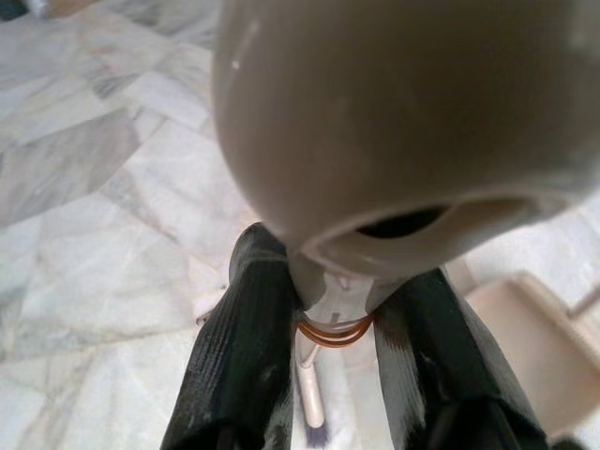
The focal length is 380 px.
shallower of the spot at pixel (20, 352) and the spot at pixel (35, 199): spot at pixel (20, 352)
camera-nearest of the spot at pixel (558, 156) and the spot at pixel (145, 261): spot at pixel (558, 156)
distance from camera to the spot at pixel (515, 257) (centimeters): 84.5
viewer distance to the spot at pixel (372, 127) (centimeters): 7.5
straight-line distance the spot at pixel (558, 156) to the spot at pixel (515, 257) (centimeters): 87.0
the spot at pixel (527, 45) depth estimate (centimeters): 7.1
